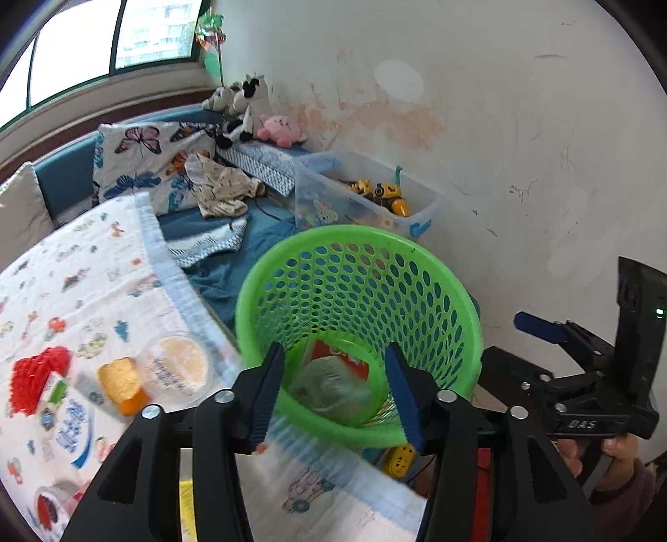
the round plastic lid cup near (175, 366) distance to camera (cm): 17.7
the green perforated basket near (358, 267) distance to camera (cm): 38.2
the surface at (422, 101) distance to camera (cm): 64.8
